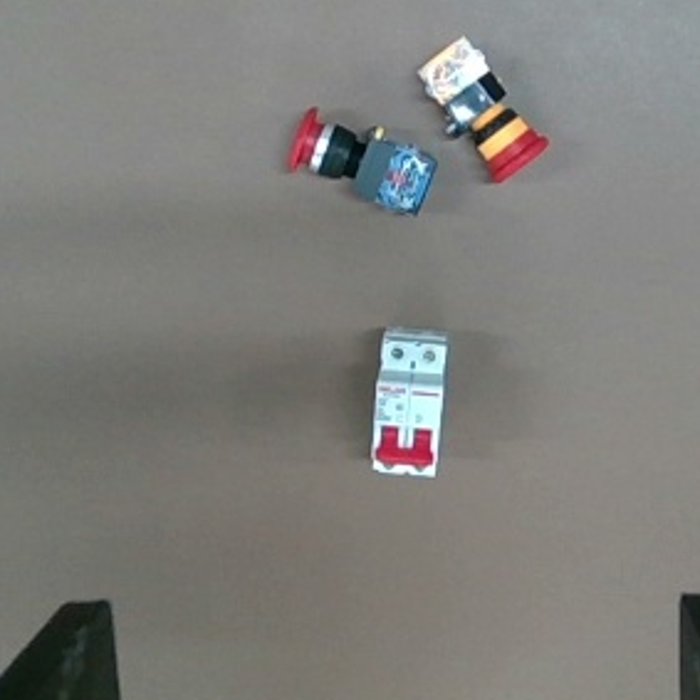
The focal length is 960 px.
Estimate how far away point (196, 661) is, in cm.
60.1
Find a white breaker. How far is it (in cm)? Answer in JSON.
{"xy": [409, 409], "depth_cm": 50.7}
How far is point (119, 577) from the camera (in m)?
0.592
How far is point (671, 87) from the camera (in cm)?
54.2
